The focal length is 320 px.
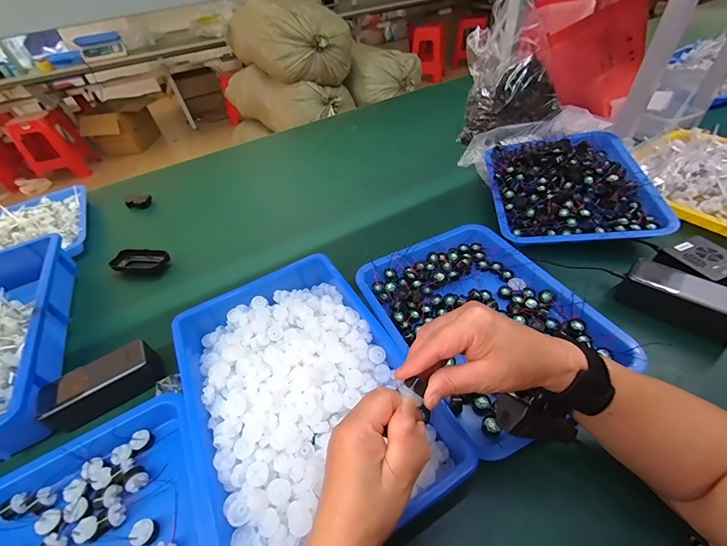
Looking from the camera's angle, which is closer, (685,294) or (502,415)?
(502,415)

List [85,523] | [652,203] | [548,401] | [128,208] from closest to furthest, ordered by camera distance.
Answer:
[548,401], [85,523], [652,203], [128,208]

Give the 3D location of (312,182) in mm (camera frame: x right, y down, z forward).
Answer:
(-150, -266, 951)

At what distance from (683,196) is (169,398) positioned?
0.928 meters

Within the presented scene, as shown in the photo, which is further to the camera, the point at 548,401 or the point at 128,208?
the point at 128,208

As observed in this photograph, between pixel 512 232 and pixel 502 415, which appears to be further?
pixel 512 232

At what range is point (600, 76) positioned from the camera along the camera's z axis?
32.35 inches

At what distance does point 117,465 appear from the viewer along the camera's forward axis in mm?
373

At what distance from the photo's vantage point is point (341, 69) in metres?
1.883

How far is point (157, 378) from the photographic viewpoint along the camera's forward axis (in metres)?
0.461

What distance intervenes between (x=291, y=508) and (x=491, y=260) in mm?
447

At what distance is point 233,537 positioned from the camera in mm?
294

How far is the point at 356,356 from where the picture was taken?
40.1 cm

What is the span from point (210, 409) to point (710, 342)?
648 mm

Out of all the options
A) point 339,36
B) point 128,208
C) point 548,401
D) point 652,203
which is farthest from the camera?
point 339,36

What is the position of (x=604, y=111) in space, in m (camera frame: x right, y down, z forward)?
(0.632, -0.423, 0.848)

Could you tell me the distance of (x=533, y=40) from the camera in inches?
30.69

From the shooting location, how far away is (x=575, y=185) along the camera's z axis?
587 millimetres

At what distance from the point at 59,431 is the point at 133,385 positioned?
107mm

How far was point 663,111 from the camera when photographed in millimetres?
806

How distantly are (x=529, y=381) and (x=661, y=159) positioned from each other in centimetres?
74.4

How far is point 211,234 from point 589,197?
881 millimetres

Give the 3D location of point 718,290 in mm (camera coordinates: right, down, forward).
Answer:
(465, 23, 423)
